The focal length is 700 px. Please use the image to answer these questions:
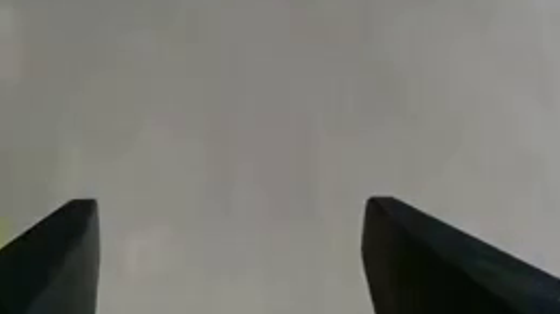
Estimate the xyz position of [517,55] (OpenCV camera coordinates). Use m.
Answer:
(0.102, -0.045, 0.323)

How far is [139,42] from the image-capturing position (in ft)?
1.002

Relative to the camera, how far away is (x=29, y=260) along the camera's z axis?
7.9 centimetres

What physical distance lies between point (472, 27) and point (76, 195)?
0.191m

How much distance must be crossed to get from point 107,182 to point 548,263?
0.540 feet

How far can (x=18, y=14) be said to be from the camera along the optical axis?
307 millimetres

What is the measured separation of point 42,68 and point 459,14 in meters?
0.190

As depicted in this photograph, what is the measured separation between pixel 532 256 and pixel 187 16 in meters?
0.172

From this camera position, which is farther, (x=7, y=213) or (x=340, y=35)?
(x=340, y=35)

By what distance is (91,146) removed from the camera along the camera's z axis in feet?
0.904

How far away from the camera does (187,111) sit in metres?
0.289

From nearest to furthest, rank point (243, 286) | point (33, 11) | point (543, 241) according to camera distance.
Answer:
1. point (243, 286)
2. point (543, 241)
3. point (33, 11)

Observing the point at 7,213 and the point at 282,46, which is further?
the point at 282,46

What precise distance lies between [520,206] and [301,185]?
8.3 cm

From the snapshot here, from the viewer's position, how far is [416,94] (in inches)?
12.06

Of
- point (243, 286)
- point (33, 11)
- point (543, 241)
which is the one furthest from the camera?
point (33, 11)

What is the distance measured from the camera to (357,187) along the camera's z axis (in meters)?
0.279

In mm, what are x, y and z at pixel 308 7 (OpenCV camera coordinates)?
(12, -69, 326)

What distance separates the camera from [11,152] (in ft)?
0.884

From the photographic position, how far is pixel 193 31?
0.312 meters

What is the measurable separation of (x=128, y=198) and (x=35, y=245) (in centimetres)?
18.4

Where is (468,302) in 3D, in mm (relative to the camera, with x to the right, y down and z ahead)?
(20, 16, 82)

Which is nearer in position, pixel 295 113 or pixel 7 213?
pixel 7 213
